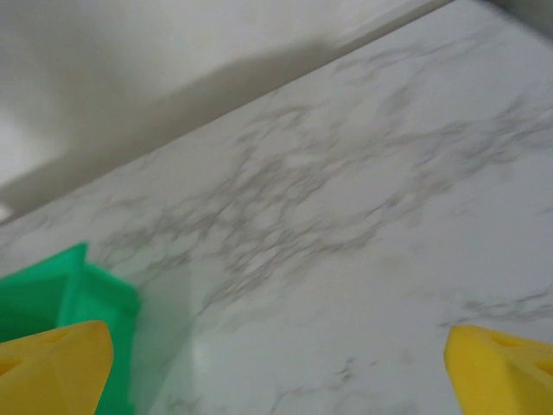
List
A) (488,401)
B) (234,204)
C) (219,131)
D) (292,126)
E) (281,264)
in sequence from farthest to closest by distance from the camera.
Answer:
(219,131)
(292,126)
(234,204)
(281,264)
(488,401)

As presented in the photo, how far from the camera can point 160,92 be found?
446mm

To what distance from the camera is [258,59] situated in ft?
1.44

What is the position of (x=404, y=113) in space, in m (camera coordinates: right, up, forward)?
(0.127, 0.096, 0.335)

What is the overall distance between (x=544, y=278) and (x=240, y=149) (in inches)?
12.16

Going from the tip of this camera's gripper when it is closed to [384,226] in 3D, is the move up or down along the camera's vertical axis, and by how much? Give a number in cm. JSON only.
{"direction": "up", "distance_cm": 2.3}

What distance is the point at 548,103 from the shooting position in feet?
0.92

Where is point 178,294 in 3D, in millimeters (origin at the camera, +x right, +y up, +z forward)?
(-92, -79, 319)

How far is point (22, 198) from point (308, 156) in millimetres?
468

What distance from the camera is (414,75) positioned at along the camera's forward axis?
0.36m

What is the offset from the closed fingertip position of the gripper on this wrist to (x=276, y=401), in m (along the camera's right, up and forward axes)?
(-0.001, -0.096, 0.140)

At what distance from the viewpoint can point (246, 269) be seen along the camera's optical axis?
0.30 m

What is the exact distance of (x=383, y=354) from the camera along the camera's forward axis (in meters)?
0.22

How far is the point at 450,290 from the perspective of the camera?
0.750 ft

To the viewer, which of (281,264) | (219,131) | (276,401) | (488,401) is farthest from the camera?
(219,131)

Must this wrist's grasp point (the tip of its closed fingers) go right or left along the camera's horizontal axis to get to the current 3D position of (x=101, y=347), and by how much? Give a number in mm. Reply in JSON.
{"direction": "left", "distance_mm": 47}

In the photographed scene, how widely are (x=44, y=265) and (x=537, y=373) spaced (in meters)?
0.34

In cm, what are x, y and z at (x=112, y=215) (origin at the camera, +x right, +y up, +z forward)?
(-20.8, -0.7, 43.1)

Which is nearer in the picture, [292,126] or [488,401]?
[488,401]

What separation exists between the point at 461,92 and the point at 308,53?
0.680ft

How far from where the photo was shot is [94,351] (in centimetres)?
8.6

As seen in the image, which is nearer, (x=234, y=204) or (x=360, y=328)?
(x=360, y=328)

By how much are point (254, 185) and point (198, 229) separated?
0.246 feet

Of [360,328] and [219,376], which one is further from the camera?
[219,376]

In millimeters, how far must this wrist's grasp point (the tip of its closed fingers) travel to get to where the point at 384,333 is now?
163

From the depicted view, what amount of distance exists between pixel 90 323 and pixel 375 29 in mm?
478

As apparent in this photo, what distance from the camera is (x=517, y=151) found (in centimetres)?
26.6
